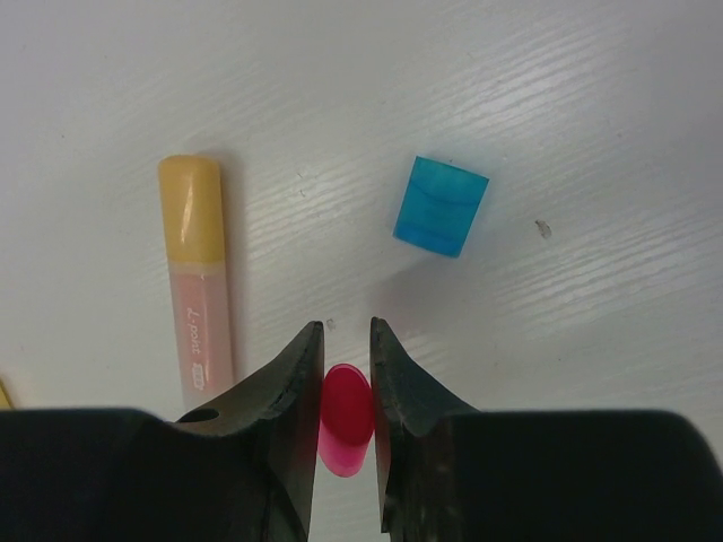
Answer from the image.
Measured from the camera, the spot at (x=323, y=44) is 0.163 m away.
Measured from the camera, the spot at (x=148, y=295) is 0.202 m away.
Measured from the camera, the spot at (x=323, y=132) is 0.171 m away.
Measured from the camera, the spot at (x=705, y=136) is 0.148 m away.
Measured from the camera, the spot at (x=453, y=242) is 0.161 m away.
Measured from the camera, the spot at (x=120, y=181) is 0.191 m away.
